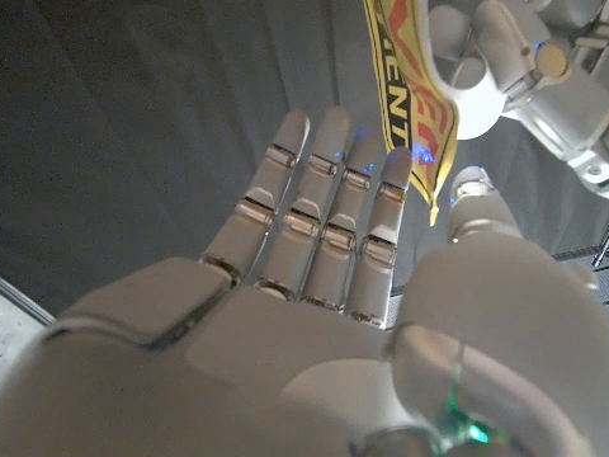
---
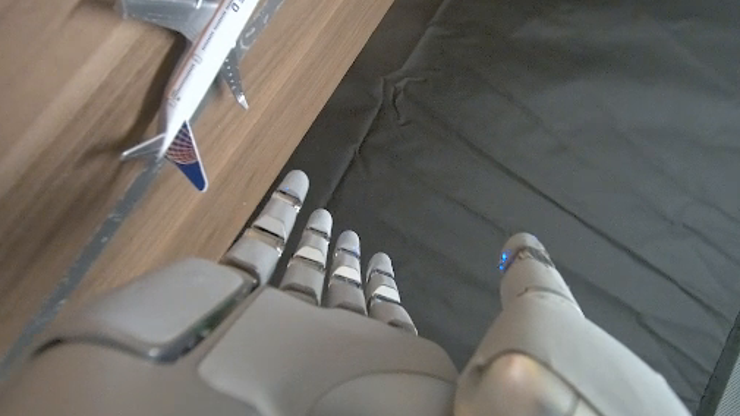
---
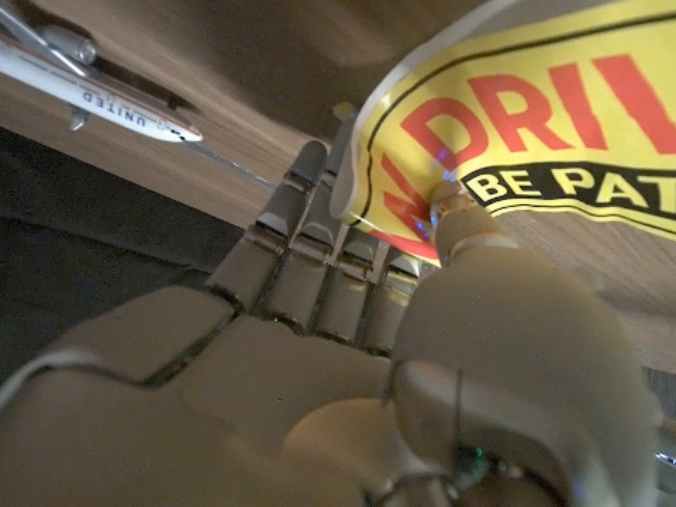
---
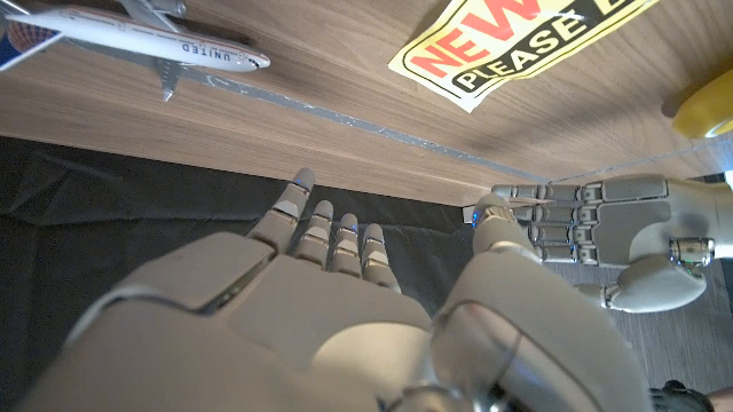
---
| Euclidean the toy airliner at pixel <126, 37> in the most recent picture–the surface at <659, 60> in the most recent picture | 380mm |
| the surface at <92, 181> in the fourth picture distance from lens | 370mm |
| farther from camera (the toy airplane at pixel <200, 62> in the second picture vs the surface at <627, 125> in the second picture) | the surface at <627, 125> in the second picture |
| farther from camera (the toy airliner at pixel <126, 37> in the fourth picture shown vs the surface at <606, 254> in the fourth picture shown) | the surface at <606, 254> in the fourth picture shown |
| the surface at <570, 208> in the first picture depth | 646mm |
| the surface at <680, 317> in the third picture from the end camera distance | 553mm |
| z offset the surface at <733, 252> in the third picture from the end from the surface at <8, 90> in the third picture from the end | 451mm |
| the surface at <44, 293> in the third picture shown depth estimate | 401mm |
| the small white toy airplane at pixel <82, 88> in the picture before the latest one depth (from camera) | 157mm |
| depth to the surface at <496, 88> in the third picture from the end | 566mm |
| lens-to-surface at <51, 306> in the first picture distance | 724mm |
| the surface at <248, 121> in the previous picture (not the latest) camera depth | 174mm |
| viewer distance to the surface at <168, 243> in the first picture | 643mm |
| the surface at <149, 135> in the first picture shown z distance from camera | 515mm |
